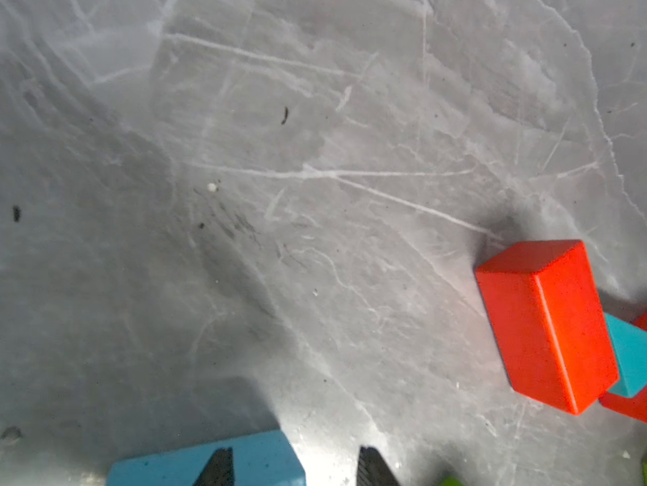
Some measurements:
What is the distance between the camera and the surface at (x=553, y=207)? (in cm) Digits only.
17.9

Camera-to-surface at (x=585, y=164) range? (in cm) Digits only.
18.7

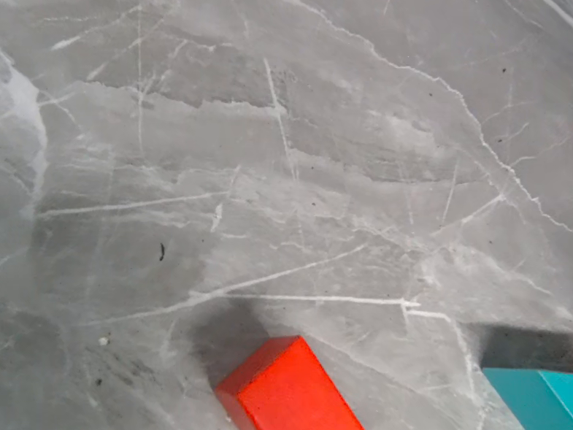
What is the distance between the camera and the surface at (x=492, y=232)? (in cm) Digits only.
23.6

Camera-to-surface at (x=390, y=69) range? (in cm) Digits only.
23.8

